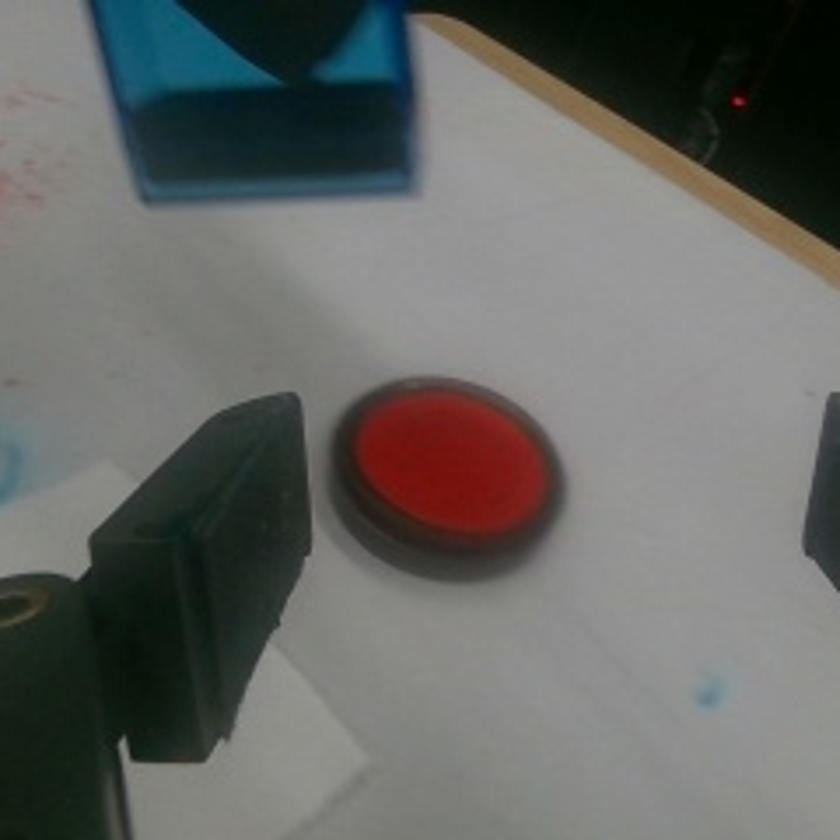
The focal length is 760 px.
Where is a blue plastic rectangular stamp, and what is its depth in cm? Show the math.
Location: (260, 85)
Edge pixels: (117, 101), (411, 101)
Apparent size = 411 - 117 = 294 px
True size ≈ 4.7 cm
Distance from the camera = focal length · true size / apparent size = 760 · 4.7 / 294 = 12.1 cm
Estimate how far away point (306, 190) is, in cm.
12.4
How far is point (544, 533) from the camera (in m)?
0.208
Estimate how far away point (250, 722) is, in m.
0.162
